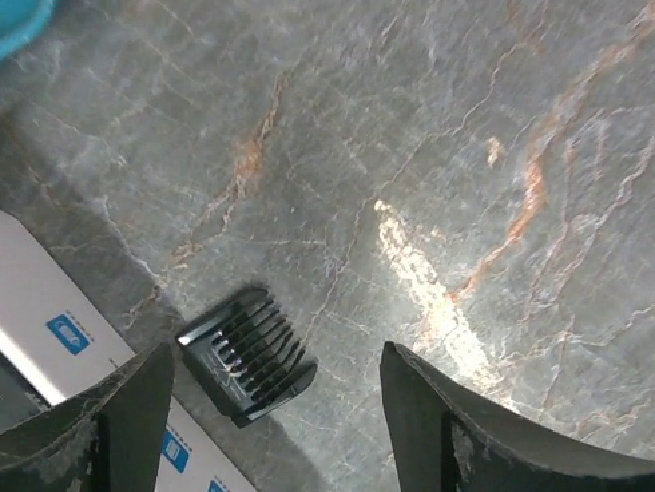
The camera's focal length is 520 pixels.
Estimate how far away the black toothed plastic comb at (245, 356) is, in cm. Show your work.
True size ≈ 4.9 cm
Edges: (214, 309), (279, 405)
Size in pixels = √((279 - 214)² + (405 - 309)²) = 116 px
Depth = focal length · true size / size in pixels = 520 · 4.9 / 116 = 22.0 cm
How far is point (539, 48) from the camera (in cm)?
19.5
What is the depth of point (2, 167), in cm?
21.4
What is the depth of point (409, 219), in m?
0.21
